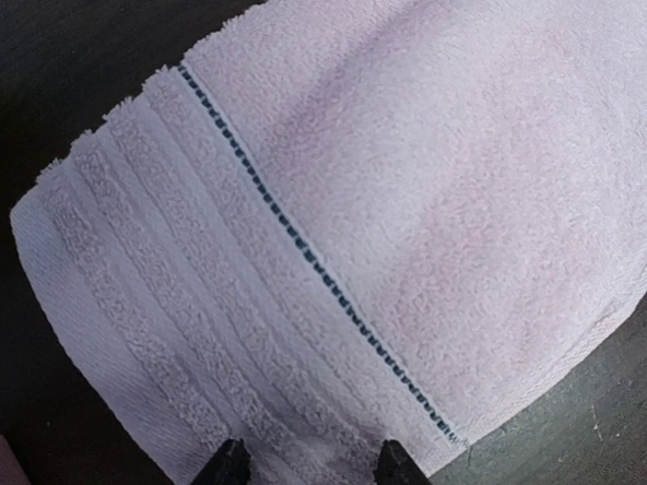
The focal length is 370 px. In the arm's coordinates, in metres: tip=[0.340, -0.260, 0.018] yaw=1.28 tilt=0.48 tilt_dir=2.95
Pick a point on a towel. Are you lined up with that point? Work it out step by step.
Towel: pixel (356, 225)
Spot straight below the gripper: (311, 447)
Offset right in the image ~ 0.012 m
Offset up in the image ~ 0.065 m
Image right, in the arm's axes = (cos(yaw), sin(yaw)) = (cos(1.28), sin(1.28)) = (0.287, 0.958)
Image up, in the arm's axes = (-sin(yaw), cos(yaw)) = (-0.958, 0.287)
Move = offset right * image right + offset up * image up = 0.012 * (0.287, 0.958) + 0.065 * (-0.958, 0.287) = (-0.059, 0.030) m
New position = tip + move = (0.340, -0.260) + (-0.059, 0.030) = (0.281, -0.230) m
Distance to move = sqrt((-0.059)**2 + 0.030**2) = 0.066 m
Lined up (within 0.02 m)? 0.066 >= 0.02, so no
